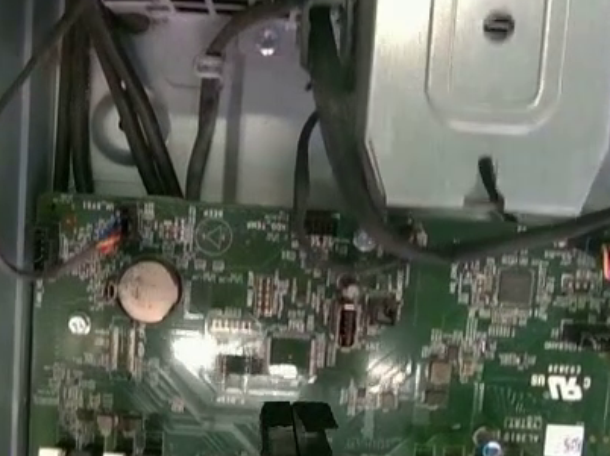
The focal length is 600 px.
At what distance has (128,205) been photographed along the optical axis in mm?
201

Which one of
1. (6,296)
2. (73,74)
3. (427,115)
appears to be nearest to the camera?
(427,115)

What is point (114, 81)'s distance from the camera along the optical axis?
202mm

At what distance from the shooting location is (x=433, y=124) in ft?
0.395

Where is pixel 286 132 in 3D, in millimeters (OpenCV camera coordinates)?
(-7, -34, 215)

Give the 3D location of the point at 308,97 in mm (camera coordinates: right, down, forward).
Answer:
(1, -47, 214)

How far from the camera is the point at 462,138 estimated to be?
0.397 ft

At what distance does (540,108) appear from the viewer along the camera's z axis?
0.399ft

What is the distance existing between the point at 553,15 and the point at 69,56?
16.0 centimetres

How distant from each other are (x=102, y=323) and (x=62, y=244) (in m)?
0.031

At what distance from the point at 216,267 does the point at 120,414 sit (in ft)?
0.205

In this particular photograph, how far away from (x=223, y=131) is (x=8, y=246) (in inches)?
3.25

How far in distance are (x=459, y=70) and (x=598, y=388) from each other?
15.2cm

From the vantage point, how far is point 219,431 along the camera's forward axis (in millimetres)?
213

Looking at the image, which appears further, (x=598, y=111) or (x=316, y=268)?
(x=316, y=268)

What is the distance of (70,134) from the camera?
211 millimetres

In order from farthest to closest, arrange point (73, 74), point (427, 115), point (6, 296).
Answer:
point (73, 74)
point (6, 296)
point (427, 115)

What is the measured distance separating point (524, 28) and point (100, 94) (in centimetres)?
14.8

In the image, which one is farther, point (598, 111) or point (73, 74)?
point (73, 74)

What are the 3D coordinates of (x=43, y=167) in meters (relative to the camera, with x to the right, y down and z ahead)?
(-0.092, -0.021, 0.203)

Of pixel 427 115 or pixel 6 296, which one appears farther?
pixel 6 296

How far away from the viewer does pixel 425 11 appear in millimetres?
118

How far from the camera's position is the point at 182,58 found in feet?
0.696
